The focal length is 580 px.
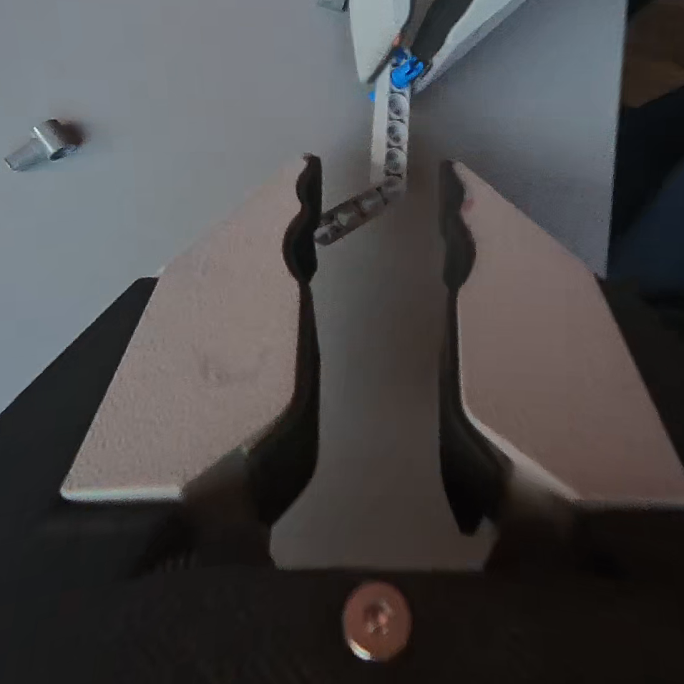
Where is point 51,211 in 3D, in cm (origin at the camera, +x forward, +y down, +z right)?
(15.1, -3.5, -7.5)

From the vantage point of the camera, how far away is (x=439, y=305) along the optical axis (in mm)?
177

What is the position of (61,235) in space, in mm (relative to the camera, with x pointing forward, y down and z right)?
(152, -29, -72)

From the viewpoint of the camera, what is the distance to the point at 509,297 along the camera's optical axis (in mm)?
89

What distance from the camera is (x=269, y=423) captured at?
0.247 ft

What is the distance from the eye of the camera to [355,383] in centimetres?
17.2

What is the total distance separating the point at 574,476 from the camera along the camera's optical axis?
6.8 centimetres

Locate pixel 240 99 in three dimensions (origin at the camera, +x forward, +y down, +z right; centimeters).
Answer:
(16.0, -7.1, -3.0)

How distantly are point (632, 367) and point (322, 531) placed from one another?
0.368ft

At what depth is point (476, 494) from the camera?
0.078 m

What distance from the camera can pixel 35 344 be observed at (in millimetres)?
152

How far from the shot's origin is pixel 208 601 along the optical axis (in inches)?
2.28

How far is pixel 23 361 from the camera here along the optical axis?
0.152 metres
